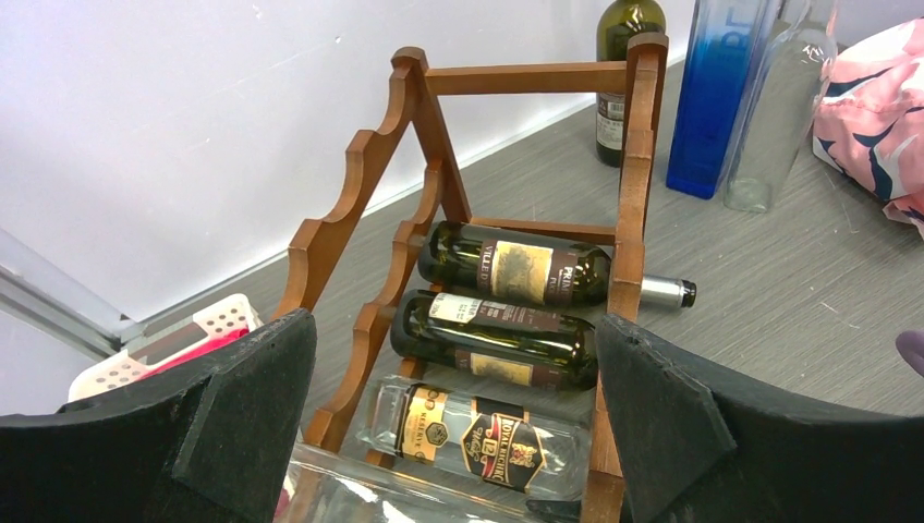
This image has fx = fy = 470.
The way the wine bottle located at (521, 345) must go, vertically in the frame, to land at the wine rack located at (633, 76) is up.
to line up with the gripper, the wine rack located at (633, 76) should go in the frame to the left.
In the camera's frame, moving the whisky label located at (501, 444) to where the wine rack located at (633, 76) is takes 10cm right, 29cm up and 2cm back.
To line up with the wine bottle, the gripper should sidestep right.
